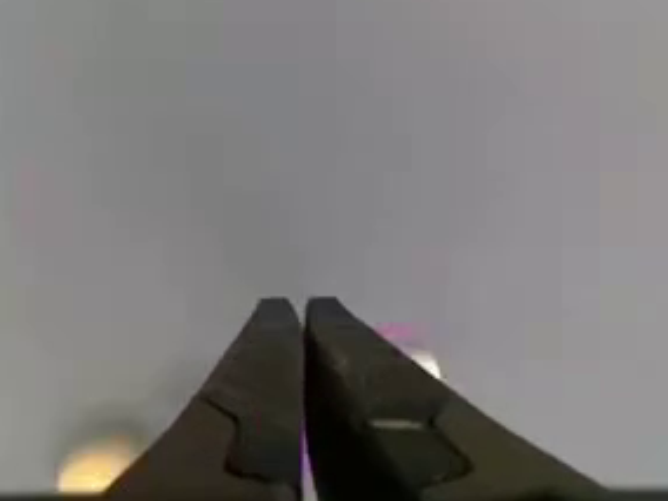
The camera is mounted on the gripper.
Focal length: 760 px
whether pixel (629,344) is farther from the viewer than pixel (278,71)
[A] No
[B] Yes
B

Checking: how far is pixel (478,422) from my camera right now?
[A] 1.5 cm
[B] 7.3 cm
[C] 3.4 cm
B

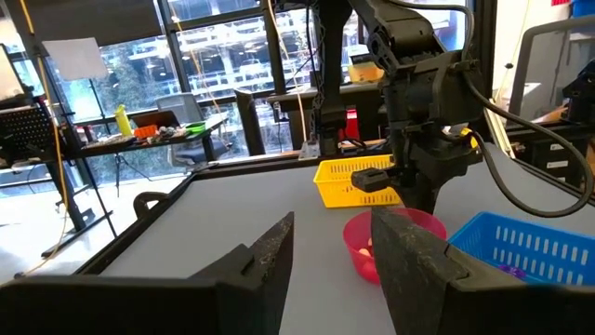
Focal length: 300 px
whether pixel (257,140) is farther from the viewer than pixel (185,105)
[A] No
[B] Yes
A

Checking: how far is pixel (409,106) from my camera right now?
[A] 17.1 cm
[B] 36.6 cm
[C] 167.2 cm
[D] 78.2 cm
B

